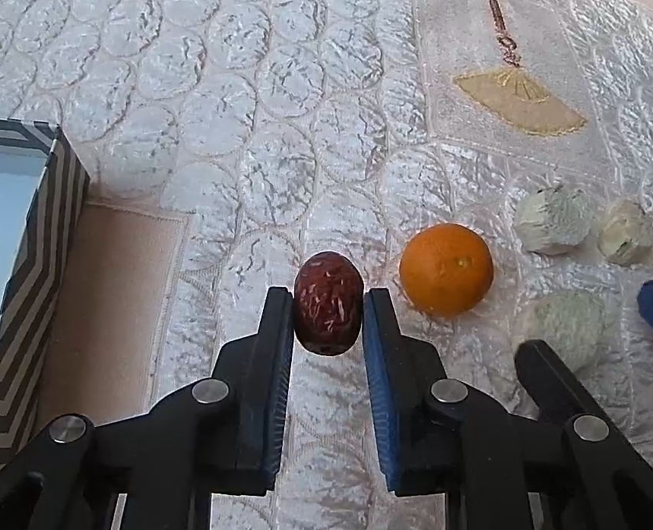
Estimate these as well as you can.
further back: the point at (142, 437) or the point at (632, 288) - the point at (632, 288)
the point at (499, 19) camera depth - 23 cm
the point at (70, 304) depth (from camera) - 15 cm
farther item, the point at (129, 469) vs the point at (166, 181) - the point at (166, 181)
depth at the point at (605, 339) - 17 cm
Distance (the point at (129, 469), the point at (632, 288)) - 21 cm
